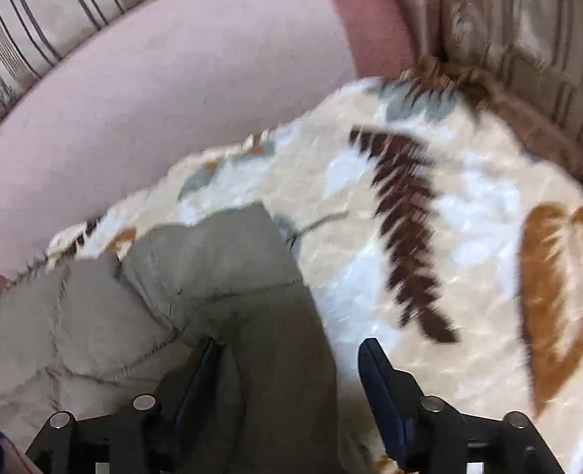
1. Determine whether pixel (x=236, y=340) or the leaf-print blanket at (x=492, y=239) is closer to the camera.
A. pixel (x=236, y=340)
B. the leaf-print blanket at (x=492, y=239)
A
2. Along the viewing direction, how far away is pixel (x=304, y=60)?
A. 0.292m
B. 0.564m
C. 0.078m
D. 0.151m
A
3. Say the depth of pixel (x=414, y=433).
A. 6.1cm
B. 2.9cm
A
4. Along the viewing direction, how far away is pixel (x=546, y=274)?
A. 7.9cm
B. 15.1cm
B
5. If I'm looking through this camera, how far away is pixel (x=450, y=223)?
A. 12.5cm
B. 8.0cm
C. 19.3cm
C
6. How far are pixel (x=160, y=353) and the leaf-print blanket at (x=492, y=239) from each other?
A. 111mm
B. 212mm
B
